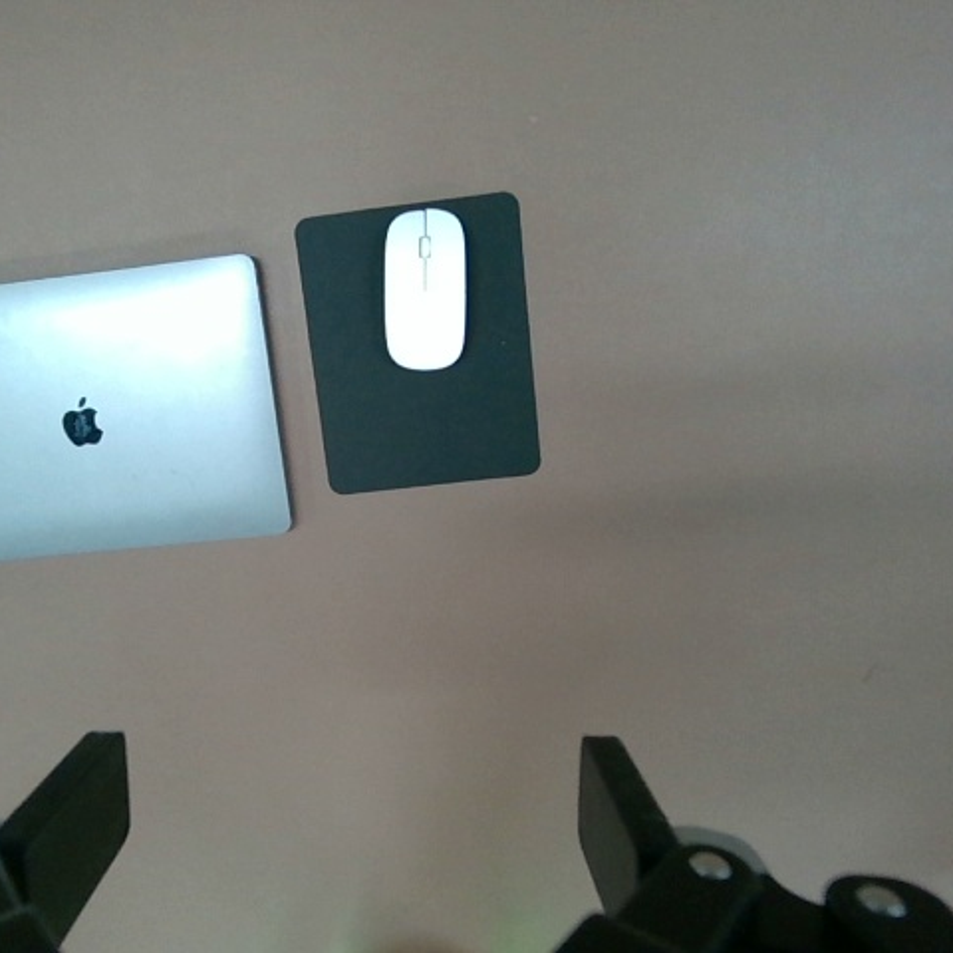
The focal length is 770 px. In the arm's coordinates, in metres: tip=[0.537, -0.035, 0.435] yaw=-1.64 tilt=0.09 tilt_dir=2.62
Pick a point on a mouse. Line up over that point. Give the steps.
Mouse: pixel (423, 276)
Going straight down, the gripper lands at: (410, 469)
Error right in the image: about 0.013 m
Error up in the image: about 0.141 m
Image right, in the arm's axes = (cos(yaw), sin(yaw)) = (cos(-1.64), sin(-1.64)) = (-0.069, -0.998)
Image up, in the arm's axes = (-sin(yaw), cos(yaw)) = (0.998, -0.069)
Move = error right * image right + error up * image up = 0.013 * (-0.069, -0.998) + 0.141 * (0.998, -0.069) = (0.140, -0.023) m
Goal = tip + move = (0.537, -0.035) + (0.140, -0.023) = (0.677, -0.058) m
Distance to move = sqrt(0.140^2 + (-0.023)^2) = 0.142 m
Lined up already (within 0.02 m)? 0.142 >= 0.02, so no
